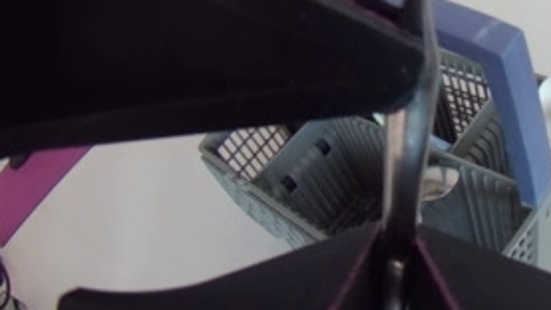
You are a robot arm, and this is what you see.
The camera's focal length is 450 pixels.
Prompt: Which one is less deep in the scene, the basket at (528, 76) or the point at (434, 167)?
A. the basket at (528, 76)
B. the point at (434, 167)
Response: A

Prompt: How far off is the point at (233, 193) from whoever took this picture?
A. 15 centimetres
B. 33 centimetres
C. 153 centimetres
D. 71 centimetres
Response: B

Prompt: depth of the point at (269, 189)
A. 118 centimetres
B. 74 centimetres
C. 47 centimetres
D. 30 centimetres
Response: D

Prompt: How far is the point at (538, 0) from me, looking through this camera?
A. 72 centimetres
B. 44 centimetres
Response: B

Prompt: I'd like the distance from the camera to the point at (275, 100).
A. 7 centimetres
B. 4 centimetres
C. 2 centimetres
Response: A

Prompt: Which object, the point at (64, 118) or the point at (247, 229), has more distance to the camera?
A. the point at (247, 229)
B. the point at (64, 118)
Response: A

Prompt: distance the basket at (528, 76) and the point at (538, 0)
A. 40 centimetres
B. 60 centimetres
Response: A

